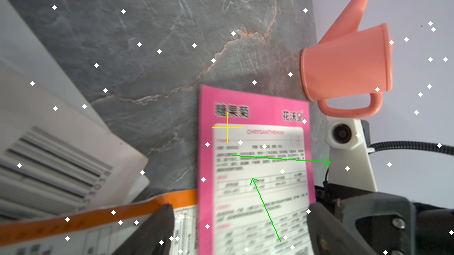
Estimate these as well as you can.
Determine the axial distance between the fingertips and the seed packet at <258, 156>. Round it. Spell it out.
Four centimetres.
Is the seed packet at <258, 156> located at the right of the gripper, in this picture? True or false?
True.
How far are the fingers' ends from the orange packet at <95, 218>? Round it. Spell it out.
Seven centimetres.
